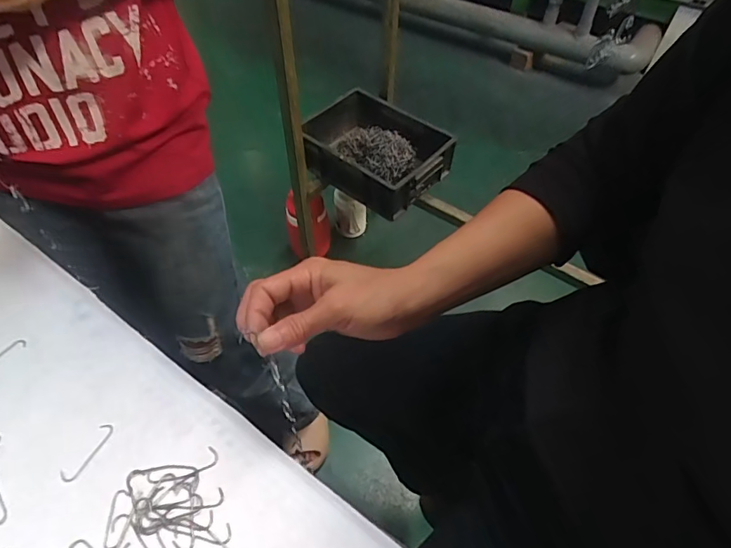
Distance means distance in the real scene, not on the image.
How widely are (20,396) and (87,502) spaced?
0.379 feet

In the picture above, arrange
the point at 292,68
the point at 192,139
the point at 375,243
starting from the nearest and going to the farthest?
the point at 192,139 → the point at 292,68 → the point at 375,243

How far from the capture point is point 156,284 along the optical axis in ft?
2.15

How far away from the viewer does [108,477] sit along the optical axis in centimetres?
34.2

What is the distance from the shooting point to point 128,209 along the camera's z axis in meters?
0.61

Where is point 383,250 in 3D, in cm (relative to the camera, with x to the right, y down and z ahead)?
(6.0, -7.7, 156.2)

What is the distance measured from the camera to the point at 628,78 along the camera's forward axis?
80.15 inches

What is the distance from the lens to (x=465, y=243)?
346 millimetres

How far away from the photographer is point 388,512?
3.390 ft

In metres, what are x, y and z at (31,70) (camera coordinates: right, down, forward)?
(-0.326, -0.198, 0.457)

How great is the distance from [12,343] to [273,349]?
0.27 meters

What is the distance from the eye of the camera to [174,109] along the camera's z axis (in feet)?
1.86

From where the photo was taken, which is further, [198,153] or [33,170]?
[198,153]

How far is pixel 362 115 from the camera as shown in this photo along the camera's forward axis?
1.23m

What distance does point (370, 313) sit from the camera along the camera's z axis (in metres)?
0.31

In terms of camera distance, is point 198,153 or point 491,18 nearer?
point 198,153

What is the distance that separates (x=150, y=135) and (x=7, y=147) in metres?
0.14

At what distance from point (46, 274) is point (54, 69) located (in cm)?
20.5

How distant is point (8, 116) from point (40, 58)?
70 mm

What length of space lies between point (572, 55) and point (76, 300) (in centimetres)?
228.5

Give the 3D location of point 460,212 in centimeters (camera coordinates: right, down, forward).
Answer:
(23.0, -14.7, 112.8)

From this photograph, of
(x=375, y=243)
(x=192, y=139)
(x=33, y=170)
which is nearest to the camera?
(x=33, y=170)

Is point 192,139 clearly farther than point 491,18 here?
No
